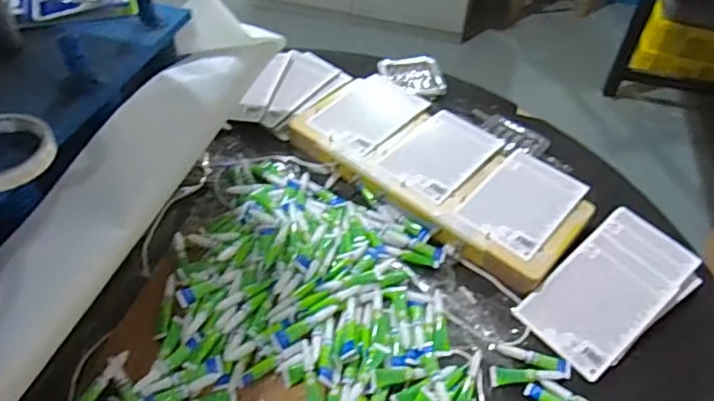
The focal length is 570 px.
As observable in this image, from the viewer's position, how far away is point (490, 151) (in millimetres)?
822

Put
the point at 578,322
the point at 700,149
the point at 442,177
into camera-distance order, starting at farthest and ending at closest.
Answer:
1. the point at 700,149
2. the point at 442,177
3. the point at 578,322

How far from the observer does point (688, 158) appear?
2270 mm

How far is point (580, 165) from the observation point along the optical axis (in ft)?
2.903

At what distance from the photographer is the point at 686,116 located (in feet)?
7.445

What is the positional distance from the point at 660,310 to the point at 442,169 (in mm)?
320

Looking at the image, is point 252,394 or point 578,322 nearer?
point 252,394

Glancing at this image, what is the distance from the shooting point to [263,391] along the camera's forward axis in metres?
0.597

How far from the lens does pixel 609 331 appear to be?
659 millimetres

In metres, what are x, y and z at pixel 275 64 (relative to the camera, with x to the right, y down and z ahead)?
(-0.137, -0.228, 0.959)

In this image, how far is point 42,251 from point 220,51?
34.1 cm

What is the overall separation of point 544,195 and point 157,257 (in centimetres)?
51.0

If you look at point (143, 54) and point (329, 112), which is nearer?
point (143, 54)

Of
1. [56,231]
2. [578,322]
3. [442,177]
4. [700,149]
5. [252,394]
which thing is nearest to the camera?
[56,231]

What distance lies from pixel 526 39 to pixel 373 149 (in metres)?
2.009

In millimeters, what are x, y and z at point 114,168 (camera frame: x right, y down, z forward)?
(-241, -32, 566)

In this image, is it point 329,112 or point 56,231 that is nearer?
point 56,231

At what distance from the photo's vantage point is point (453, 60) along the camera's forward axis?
2607 mm

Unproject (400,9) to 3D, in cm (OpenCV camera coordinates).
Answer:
(19.7, -86.0, 256.6)

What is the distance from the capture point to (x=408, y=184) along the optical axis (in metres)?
0.778

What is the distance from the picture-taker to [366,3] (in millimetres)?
2596

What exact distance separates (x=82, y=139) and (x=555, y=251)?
55.3 centimetres

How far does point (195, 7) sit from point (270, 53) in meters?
0.125
